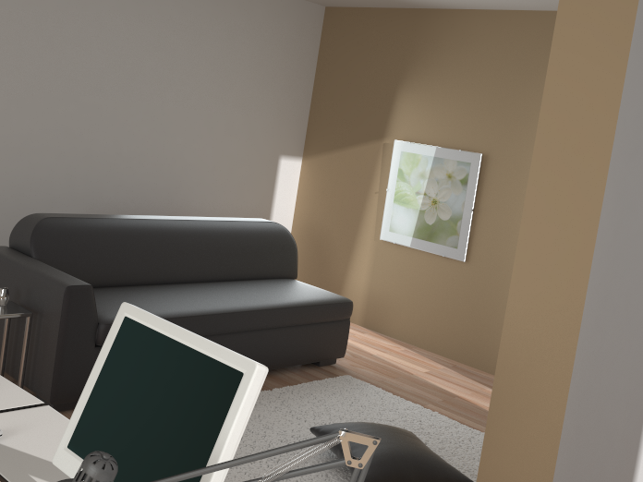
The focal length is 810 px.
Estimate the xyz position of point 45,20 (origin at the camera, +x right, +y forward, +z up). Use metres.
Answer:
(-1.80, 5.19, 1.44)

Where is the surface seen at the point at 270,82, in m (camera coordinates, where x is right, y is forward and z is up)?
(-0.43, 6.75, 1.33)

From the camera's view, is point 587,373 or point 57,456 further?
point 587,373

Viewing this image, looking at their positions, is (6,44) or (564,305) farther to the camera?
(6,44)

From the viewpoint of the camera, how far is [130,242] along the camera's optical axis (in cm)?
490

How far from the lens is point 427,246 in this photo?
631 centimetres

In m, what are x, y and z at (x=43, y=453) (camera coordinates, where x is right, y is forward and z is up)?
(-0.68, 2.04, -0.52)

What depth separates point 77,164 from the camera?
18.4 feet

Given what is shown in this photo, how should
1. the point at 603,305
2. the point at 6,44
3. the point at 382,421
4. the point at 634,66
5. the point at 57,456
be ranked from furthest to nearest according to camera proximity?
the point at 6,44, the point at 382,421, the point at 603,305, the point at 634,66, the point at 57,456

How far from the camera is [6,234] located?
5338mm

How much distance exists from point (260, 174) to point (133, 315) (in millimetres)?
5103

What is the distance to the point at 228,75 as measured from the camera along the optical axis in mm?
6408

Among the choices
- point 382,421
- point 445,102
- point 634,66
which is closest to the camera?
point 634,66

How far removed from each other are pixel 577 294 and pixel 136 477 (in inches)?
57.1

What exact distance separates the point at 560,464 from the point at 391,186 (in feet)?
13.5

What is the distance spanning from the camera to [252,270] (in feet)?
18.3

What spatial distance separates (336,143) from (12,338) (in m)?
3.50

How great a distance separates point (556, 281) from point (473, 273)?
3.56 meters

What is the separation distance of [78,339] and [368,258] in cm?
317

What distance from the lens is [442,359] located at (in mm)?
6173

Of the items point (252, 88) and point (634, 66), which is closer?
point (634, 66)

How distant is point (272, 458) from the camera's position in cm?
386

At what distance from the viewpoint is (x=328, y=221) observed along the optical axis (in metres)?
7.02
